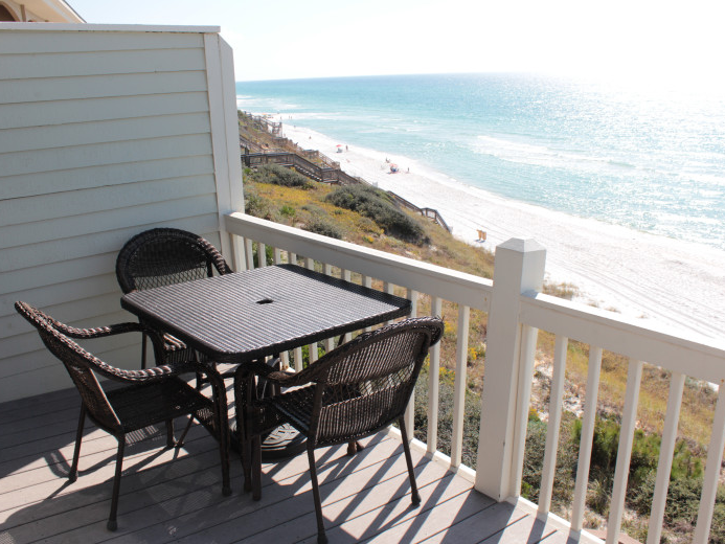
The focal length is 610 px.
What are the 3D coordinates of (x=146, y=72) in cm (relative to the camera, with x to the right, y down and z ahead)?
(-117, -108, 329)

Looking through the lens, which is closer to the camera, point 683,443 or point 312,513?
point 312,513

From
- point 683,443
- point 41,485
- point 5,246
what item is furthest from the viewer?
point 683,443

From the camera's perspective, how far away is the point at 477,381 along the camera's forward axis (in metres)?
8.44

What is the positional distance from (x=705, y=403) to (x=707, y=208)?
20.3m

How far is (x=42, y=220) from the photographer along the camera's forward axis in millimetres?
3127

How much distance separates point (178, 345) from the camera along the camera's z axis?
105 inches

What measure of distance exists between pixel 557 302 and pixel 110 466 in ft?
6.35

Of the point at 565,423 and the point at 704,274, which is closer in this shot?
the point at 565,423

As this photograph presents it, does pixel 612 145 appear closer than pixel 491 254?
No

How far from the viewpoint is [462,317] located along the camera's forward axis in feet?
7.74

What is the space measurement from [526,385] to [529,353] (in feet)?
0.40

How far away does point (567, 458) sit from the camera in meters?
5.72

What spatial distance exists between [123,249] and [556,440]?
2324 millimetres

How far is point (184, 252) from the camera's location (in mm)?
3423

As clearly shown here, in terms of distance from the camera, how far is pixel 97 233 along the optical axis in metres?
3.31

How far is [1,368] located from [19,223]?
0.78 m

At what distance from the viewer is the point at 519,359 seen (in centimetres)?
214

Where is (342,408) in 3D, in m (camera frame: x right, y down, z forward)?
(-0.07, 0.46, 2.04)

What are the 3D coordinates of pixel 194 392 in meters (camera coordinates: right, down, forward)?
(-0.66, 0.48, 2.38)

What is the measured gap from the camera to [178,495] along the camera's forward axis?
7.65 ft

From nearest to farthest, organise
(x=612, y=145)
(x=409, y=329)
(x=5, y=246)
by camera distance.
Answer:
(x=409, y=329) < (x=5, y=246) < (x=612, y=145)

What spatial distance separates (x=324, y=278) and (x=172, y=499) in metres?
1.12
